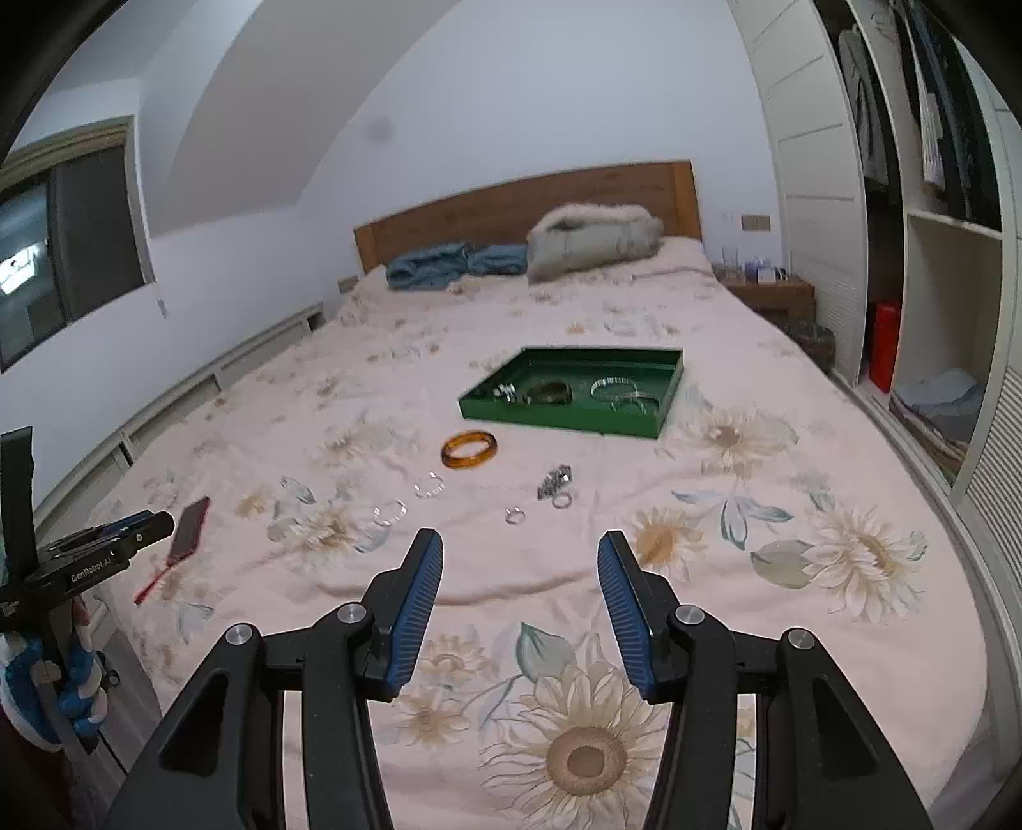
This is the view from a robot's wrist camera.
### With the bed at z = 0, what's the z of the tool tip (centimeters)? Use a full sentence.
To bring its tips level with the bed, the hand must descend 17.4 centimeters.

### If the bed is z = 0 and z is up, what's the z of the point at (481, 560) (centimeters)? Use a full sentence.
Relative to the bed, the height of the point at (481, 560) is 0.0 centimeters.

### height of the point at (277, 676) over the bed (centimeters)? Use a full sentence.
Relative to the bed, the height of the point at (277, 676) is 21.2 centimeters.

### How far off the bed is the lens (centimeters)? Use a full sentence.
The lens's height over the bed is 27.0 centimeters.

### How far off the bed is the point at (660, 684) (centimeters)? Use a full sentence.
Relative to the bed, the height of the point at (660, 684) is 19.9 centimeters.

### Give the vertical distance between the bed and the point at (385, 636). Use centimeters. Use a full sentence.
The point at (385, 636) is 20.8 centimeters above the bed.

